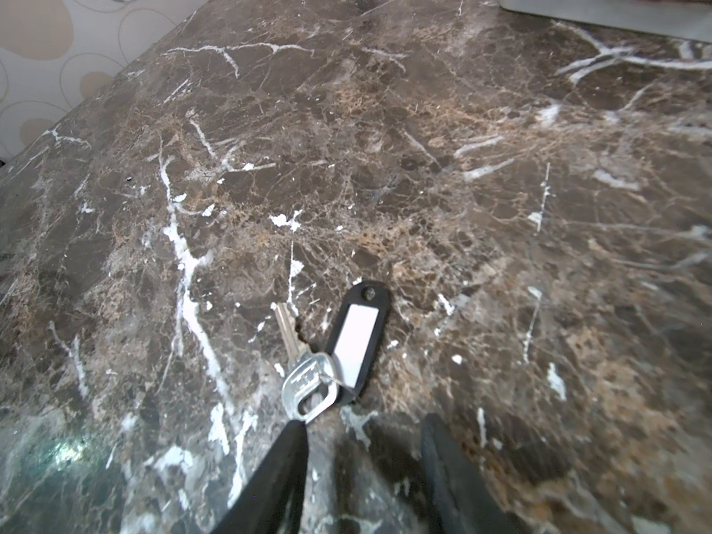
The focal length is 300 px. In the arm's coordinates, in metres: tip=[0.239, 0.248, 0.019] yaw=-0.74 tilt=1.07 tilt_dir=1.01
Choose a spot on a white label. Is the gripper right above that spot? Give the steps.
White label: at (355, 341)
Where the gripper would land: (373, 438)
Error right in the image ~ -0.006 m
Error up in the image ~ 0.032 m
Image right, in the arm's axes = (cos(yaw), sin(yaw)) = (cos(-0.74), sin(-0.74)) = (0.738, -0.674)
Image up, in the arm's axes = (-sin(yaw), cos(yaw)) = (0.674, 0.738)
Move = error right * image right + error up * image up = -0.006 * (0.738, -0.674) + 0.032 * (0.674, 0.738) = (0.017, 0.028) m
New position = tip + move = (0.239, 0.248) + (0.017, 0.028) = (0.256, 0.276) m
Distance to move = sqrt(0.017**2 + 0.028**2) = 0.033 m
Lined up (within 0.02 m)? 0.033 >= 0.02, so no
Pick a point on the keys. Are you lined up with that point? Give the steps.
Keys: at (306, 386)
Where the gripper would land: (373, 438)
Error right in the image ~ -0.027 m
Error up in the image ~ 0.017 m
Image right, in the arm's axes = (cos(yaw), sin(yaw)) = (cos(-0.74), sin(-0.74)) = (0.738, -0.674)
Image up, in the arm's axes = (-sin(yaw), cos(yaw)) = (0.674, 0.738)
Move = error right * image right + error up * image up = -0.027 * (0.738, -0.674) + 0.017 * (0.674, 0.738) = (-0.008, 0.031) m
New position = tip + move = (0.239, 0.248) + (-0.008, 0.031) = (0.231, 0.279) m
Distance to move = sqrt((-0.008)**2 + 0.031**2) = 0.032 m
Lined up (within 0.02 m)? 0.032 >= 0.02, so no
